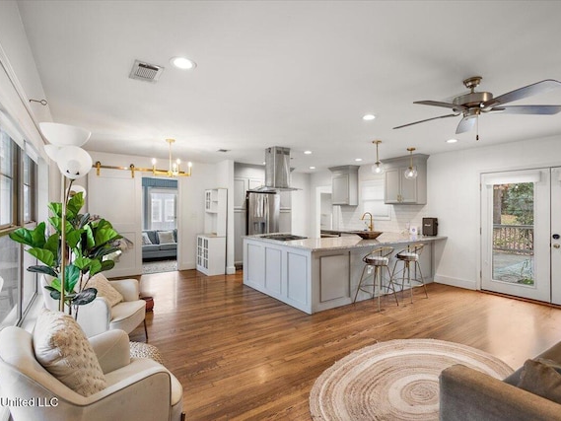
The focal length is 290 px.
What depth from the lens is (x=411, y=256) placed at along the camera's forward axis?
450 cm

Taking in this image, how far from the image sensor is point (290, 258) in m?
4.34

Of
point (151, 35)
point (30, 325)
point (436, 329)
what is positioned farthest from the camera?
point (436, 329)

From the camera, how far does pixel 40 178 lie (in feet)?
10.1

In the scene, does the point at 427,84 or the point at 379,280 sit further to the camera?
the point at 379,280

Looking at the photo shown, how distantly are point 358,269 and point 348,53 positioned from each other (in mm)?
3244

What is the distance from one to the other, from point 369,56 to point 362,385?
2.53 meters

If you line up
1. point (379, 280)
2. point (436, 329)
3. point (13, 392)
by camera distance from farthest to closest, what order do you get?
1. point (379, 280)
2. point (436, 329)
3. point (13, 392)

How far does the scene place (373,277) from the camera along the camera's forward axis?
475cm

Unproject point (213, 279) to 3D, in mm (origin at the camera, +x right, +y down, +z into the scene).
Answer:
(-1345, 1394, 5958)

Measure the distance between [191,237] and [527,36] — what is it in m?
6.50

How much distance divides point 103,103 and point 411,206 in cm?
565

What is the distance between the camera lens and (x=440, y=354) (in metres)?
2.81

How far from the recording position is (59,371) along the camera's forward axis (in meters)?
1.25

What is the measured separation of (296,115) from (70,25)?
222cm

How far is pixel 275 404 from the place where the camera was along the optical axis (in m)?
2.12

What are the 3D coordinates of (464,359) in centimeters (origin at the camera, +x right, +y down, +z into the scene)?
(172, 139, 270)

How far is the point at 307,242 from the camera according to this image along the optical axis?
15.0ft

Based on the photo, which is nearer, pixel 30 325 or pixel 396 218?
pixel 30 325

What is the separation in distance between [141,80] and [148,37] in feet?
2.34

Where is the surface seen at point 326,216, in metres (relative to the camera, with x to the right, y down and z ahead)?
(1.61, 0.21, 10.10)

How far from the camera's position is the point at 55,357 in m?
1.25

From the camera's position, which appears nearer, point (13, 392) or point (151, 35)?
point (13, 392)
